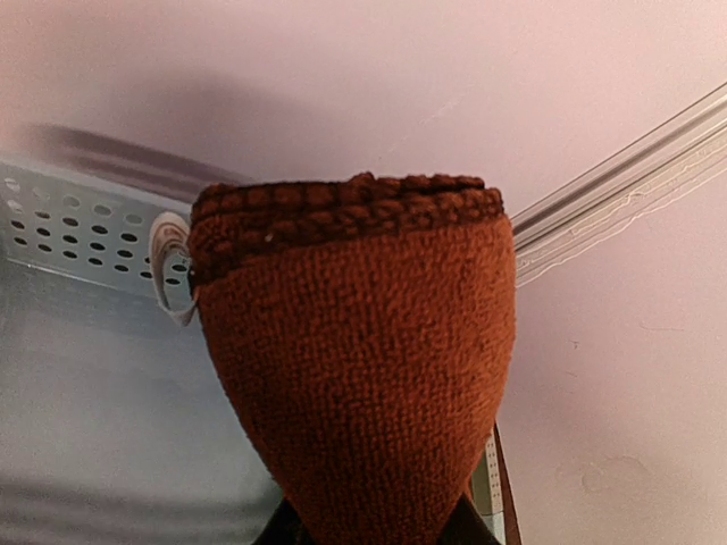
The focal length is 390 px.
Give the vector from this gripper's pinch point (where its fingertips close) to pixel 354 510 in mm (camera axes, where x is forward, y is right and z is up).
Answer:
(-36, -4, 14)

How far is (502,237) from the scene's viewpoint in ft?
0.21

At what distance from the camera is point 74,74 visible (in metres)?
0.13

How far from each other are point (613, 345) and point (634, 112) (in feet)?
0.71

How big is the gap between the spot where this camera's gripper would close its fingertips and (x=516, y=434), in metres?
0.35

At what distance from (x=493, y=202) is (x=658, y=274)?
335 millimetres

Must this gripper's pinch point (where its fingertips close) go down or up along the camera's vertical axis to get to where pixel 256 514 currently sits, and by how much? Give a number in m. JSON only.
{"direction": "down", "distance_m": 0.086}

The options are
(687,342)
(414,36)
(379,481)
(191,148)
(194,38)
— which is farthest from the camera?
(687,342)

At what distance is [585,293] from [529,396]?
12.6cm

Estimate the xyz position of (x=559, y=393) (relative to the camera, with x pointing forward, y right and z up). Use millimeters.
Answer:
(356, 199, -129)

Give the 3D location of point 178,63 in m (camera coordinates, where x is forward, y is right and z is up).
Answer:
(0.152, -0.092, 0.100)

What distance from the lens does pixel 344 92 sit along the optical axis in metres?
0.20

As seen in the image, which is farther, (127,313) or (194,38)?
(127,313)

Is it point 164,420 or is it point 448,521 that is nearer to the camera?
point 448,521

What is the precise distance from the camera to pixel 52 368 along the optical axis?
146mm

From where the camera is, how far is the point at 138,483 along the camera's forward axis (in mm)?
152

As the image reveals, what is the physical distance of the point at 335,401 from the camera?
0.183 ft

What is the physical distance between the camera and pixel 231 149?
218mm

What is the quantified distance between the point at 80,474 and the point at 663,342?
1.445 ft

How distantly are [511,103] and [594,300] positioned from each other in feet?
0.74

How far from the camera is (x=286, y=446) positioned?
58 mm

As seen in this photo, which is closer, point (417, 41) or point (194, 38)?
point (194, 38)

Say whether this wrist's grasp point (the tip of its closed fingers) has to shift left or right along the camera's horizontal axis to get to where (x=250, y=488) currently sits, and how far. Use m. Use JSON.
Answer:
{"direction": "left", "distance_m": 0.070}

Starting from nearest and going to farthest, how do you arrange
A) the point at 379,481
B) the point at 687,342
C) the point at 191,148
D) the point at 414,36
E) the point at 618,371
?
the point at 379,481 < the point at 414,36 < the point at 191,148 < the point at 687,342 < the point at 618,371

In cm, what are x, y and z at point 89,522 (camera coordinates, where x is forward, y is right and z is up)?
(12.5, -13.8, -12.4)

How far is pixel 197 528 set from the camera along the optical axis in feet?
0.53

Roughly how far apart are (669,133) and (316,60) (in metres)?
0.31
